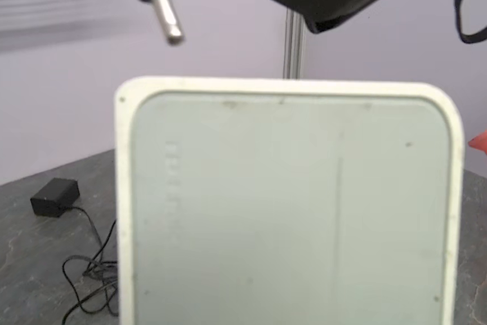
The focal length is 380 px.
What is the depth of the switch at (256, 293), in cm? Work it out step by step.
Physical span ≈ 7.1 cm
Edge pixels: (119, 293), (455, 293)
Span in the image = 455 - 119 = 336 px
Depth = focal length · physical span / span in the image = 380 · 7.1 / 336 = 8.0 cm
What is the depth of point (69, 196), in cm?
50.5
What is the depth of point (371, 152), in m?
0.078
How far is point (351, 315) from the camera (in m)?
0.082
